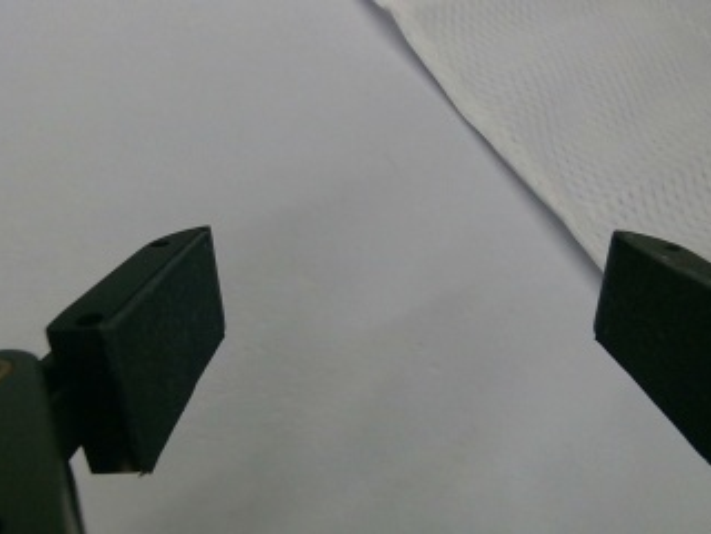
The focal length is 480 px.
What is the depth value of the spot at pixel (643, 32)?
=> 29.2 cm
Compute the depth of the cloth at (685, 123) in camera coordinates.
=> 24.8 cm
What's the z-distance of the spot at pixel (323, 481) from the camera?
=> 15.0 cm
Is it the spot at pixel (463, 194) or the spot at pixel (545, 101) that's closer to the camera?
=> the spot at pixel (463, 194)
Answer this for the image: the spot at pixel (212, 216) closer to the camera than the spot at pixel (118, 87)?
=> yep
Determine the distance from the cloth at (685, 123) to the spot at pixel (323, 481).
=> 25.5 cm
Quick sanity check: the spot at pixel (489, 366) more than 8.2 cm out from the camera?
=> yep
